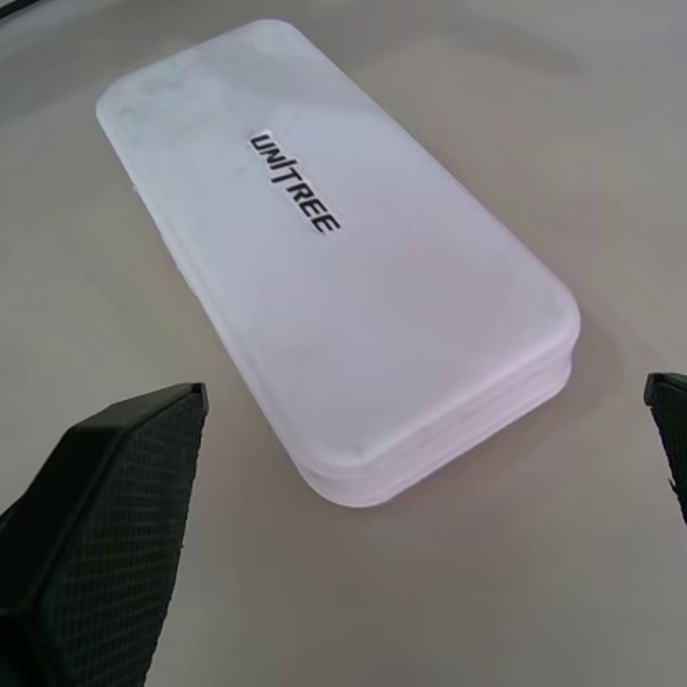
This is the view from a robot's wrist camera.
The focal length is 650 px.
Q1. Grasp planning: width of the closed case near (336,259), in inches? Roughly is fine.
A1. Roughly 3 inches

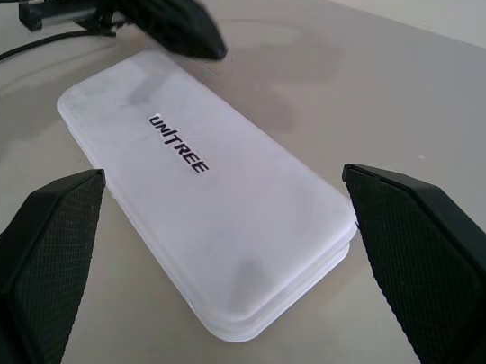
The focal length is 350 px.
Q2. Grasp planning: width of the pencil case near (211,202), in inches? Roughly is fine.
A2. Roughly 4 inches

